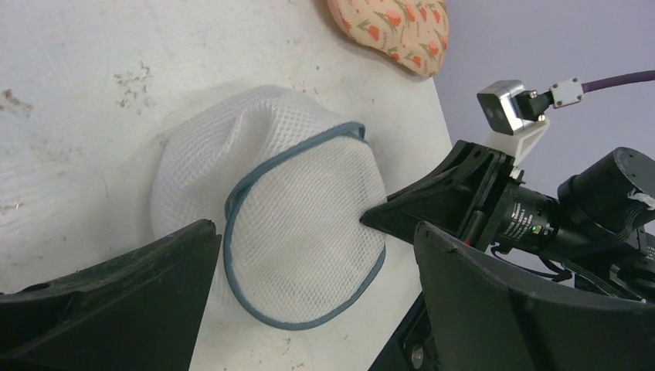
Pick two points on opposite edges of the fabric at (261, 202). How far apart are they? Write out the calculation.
Actual size: about 19.6 cm
Edge pixels: (157, 174), (384, 235)
Size in pixels = sqrt((384 - 157)^2 + (235 - 174)^2) = 235 px
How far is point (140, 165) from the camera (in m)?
0.23
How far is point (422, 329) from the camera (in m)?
0.46
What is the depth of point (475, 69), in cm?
60.5
